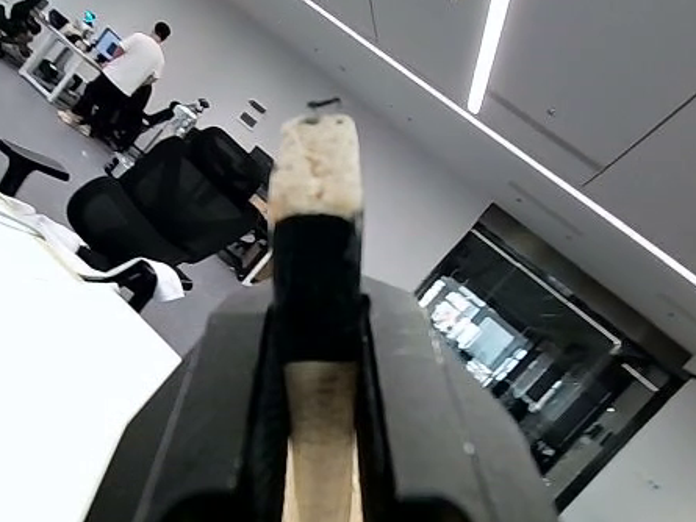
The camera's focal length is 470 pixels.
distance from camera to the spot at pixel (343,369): 0.077 m.
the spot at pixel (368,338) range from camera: 0.074 m.
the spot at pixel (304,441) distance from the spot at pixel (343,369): 0.018 m.
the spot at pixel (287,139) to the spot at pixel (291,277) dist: 0.023 m.
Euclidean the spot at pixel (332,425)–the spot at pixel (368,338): 0.020 m.
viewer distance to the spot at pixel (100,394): 0.489 m.
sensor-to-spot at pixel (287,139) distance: 0.076 m.
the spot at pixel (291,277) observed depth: 0.069 m.
